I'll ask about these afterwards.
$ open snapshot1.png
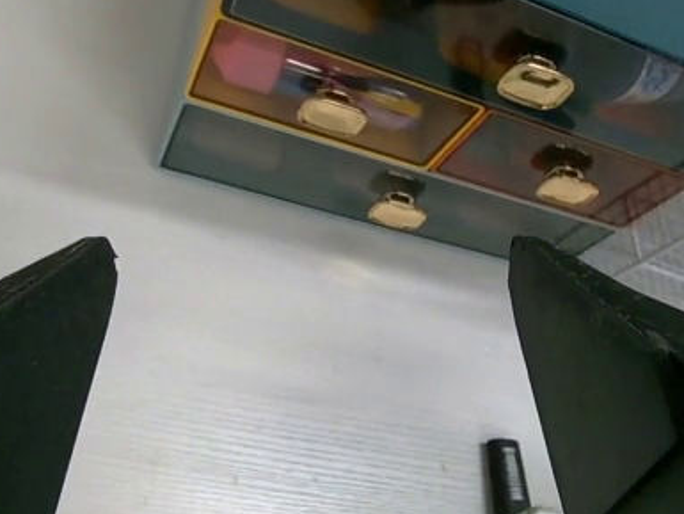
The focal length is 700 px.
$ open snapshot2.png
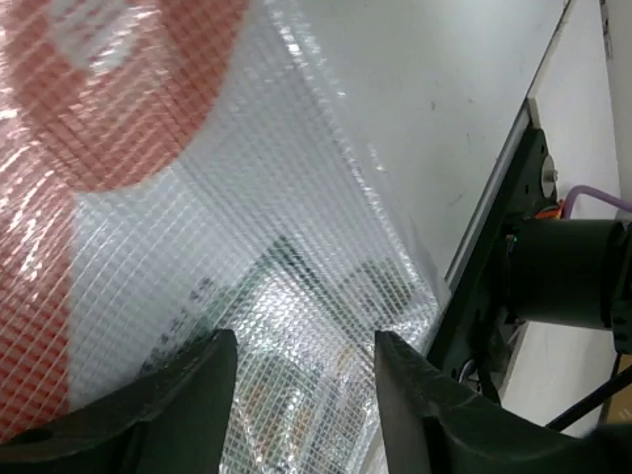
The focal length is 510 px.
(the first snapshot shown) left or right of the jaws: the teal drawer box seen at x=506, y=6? Right.
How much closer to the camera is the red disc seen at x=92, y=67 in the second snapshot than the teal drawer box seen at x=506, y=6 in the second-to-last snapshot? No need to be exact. 225 millimeters.
